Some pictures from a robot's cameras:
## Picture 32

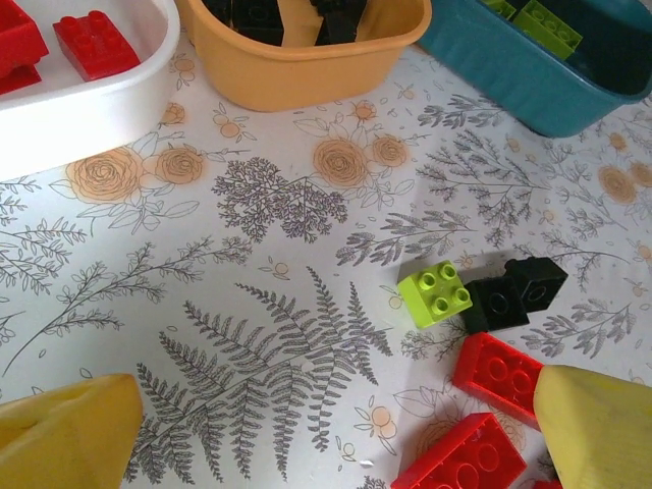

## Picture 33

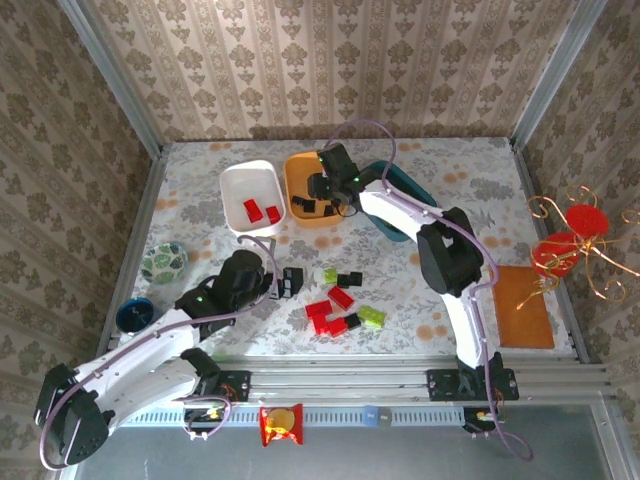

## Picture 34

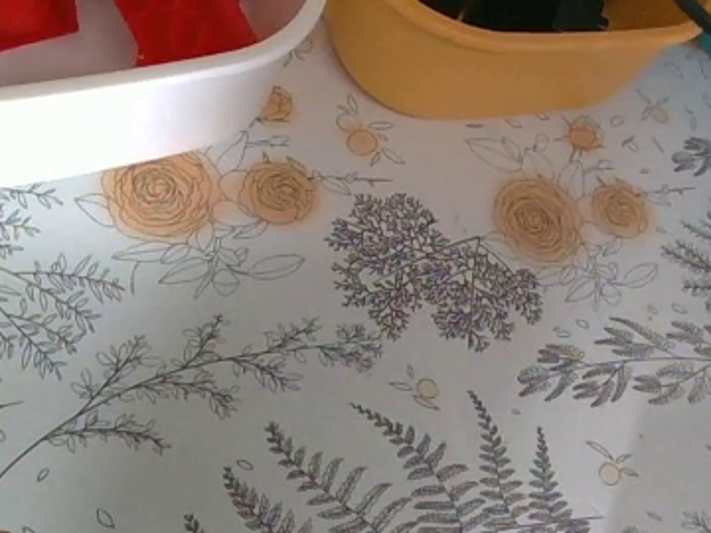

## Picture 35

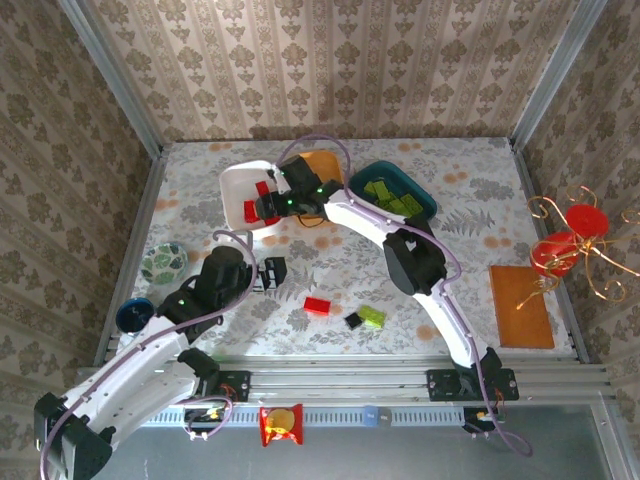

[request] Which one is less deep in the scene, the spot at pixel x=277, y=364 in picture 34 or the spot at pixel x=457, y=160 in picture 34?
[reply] The spot at pixel x=277, y=364 in picture 34
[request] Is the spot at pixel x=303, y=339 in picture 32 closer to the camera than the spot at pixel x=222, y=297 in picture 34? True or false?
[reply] True
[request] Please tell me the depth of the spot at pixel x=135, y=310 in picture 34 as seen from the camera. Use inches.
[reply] Around 10.0 inches
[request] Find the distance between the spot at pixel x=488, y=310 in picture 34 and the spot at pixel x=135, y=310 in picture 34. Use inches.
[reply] Around 5.0 inches
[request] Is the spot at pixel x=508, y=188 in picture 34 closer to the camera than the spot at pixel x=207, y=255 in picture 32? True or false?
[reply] False
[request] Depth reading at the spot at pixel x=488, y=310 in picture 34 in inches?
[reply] Around 11.3 inches
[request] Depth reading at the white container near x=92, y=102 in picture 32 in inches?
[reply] Around 7.1 inches
